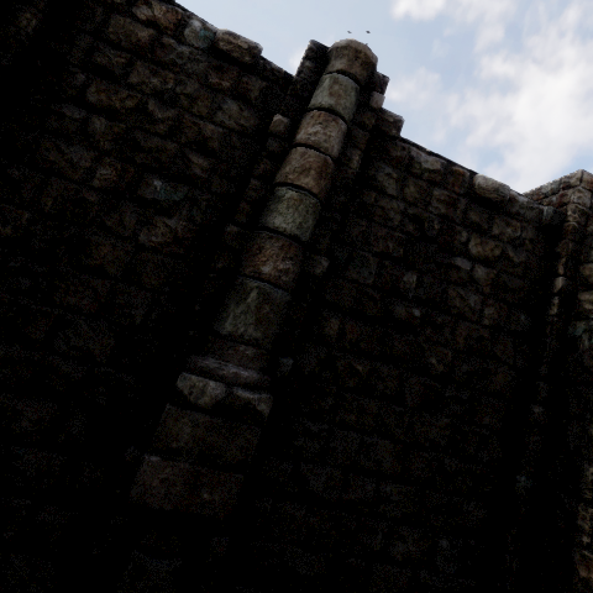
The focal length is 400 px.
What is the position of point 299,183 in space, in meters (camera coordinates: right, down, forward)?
(0.04, -1.41, 4.78)

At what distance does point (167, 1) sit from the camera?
5.20 m

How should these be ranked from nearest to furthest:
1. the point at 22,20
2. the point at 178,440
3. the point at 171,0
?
1. the point at 178,440
2. the point at 22,20
3. the point at 171,0

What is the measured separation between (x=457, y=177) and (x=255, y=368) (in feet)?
14.2

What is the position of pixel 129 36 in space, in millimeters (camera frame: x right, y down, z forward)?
(-2197, -3433, 5049)

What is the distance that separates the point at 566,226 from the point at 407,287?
3.06 m

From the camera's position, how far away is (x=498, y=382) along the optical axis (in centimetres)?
589

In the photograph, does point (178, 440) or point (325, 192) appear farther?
point (325, 192)

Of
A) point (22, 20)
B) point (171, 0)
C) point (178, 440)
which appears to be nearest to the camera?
point (178, 440)

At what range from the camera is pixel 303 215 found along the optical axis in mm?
4773

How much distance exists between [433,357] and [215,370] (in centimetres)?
314

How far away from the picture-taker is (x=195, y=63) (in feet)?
17.2

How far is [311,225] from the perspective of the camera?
193 inches

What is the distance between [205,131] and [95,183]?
4.95 feet

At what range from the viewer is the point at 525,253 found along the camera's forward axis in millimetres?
6191

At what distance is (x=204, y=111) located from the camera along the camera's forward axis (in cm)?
521

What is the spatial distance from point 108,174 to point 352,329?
12.1 ft

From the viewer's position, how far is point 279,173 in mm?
4980

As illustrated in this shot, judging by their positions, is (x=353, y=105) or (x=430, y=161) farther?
(x=430, y=161)

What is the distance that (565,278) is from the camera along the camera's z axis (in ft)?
19.5

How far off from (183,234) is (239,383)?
201 centimetres

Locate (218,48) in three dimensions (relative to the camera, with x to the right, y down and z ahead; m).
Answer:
(-1.08, -3.42, 5.22)

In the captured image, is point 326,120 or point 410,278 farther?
point 410,278
